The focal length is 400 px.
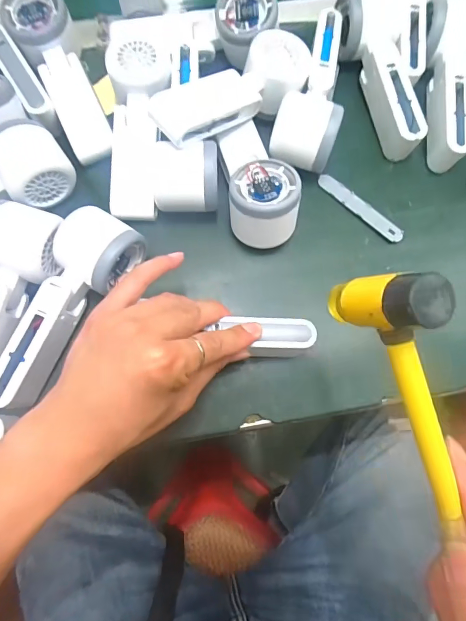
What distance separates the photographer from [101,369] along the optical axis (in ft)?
0.786

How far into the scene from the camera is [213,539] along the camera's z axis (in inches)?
21.04

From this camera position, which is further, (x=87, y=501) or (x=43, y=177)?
(x=87, y=501)

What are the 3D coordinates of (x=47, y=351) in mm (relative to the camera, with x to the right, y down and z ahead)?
(-140, 31, 301)

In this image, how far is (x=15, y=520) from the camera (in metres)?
0.226

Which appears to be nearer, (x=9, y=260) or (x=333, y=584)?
(x=9, y=260)

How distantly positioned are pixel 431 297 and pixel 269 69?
0.966ft

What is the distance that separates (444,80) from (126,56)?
0.297 m

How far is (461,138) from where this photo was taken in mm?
363

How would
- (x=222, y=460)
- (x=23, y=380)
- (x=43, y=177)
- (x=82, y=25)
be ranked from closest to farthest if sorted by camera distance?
(x=23, y=380)
(x=43, y=177)
(x=82, y=25)
(x=222, y=460)

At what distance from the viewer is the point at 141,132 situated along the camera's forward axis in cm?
36.1

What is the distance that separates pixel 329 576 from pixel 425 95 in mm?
522

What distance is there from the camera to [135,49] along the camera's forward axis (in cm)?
35.7

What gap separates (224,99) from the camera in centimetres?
33.9

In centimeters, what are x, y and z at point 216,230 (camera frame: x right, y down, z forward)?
(-1.5, -7.5, 37.3)

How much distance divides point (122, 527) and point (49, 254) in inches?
13.65

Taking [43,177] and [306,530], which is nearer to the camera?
[43,177]

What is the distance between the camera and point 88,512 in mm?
484

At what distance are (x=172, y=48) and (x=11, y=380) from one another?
326mm

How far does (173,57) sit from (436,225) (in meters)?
0.292

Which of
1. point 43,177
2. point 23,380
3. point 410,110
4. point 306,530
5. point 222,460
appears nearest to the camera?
point 23,380

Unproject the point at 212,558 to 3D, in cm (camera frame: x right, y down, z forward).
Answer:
(-2.7, 32.6, 52.3)

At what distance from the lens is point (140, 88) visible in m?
0.362
